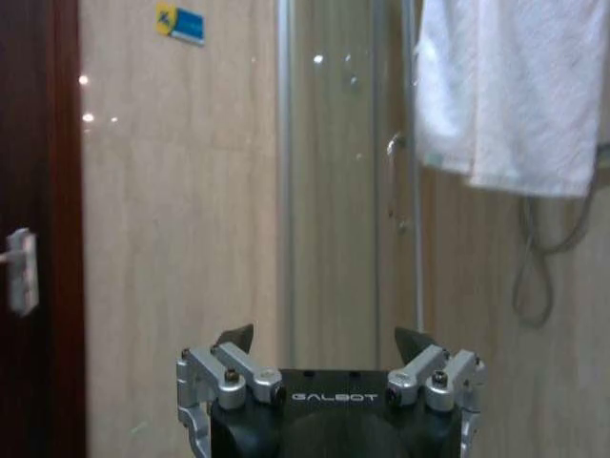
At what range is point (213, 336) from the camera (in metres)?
0.861

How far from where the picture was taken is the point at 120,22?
745mm

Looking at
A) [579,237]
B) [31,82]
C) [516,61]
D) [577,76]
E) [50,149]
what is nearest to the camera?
[577,76]

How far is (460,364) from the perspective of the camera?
0.141m

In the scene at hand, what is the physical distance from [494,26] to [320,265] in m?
0.591

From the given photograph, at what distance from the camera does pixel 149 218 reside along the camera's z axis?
2.544 ft

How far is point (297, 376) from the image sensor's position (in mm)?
142

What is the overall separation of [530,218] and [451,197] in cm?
32.5

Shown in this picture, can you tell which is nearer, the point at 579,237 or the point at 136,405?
the point at 136,405

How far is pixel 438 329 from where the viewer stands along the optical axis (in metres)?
1.435

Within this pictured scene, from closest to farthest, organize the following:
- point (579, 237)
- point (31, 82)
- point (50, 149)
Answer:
point (50, 149) < point (31, 82) < point (579, 237)

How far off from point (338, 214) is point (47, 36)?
0.718 meters

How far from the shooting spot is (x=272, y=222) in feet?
3.175

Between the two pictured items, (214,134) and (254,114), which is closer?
(214,134)

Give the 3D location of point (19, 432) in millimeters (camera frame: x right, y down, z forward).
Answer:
(-667, 349, 710)

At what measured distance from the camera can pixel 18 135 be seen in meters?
0.709

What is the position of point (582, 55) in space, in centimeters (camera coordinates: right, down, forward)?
(39.5, -18.9, 44.9)

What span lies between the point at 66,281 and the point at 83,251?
0.189 feet

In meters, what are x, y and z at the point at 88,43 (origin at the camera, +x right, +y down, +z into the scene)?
(-0.509, -0.321, 0.708)

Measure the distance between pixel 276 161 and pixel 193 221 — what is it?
0.957 ft

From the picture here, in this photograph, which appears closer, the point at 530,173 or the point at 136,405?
the point at 530,173

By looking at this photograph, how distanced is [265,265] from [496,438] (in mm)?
1068

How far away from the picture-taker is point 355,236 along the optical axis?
75.0 cm
